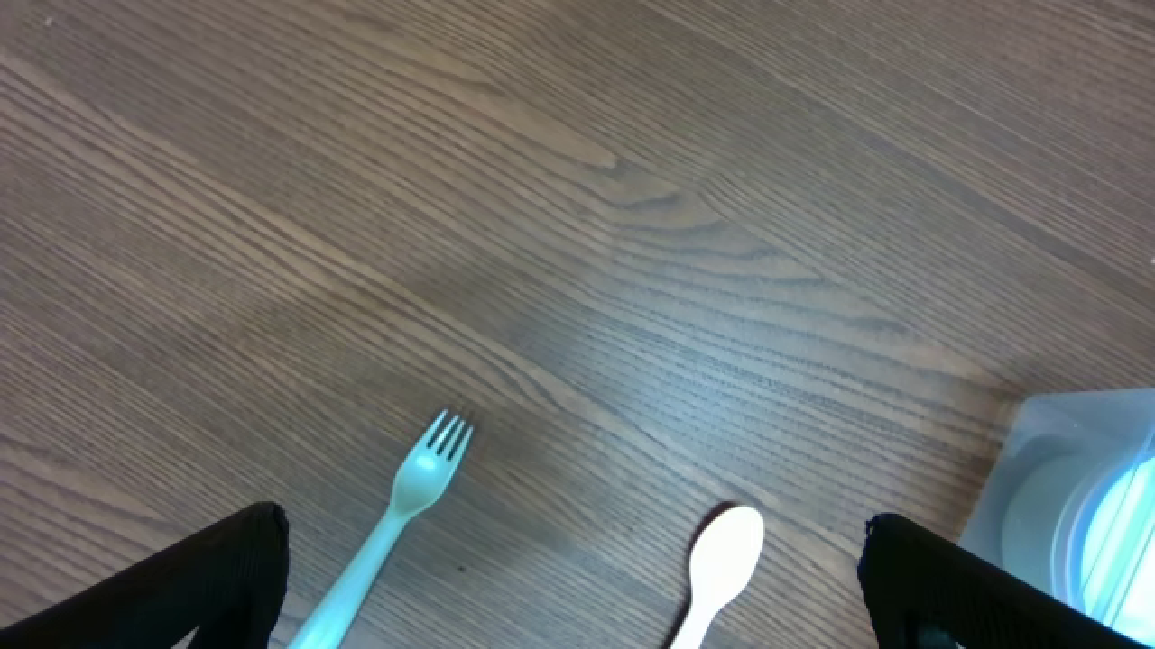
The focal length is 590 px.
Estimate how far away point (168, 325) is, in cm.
30.4
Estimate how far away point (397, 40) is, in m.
0.33
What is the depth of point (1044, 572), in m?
0.27
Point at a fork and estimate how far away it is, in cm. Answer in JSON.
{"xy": [430, 462], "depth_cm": 29.7}
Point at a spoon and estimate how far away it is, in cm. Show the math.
Pixel: (728, 547)
Opposite edges: (690, 571), (742, 588)
Span in the image = √((742 - 690)² + (588 - 571)²) = 55 px
Real span ≈ 2.8 cm
Depth = focal length · real span / span in the image = 590 · 2.8 / 55 = 30.0 cm
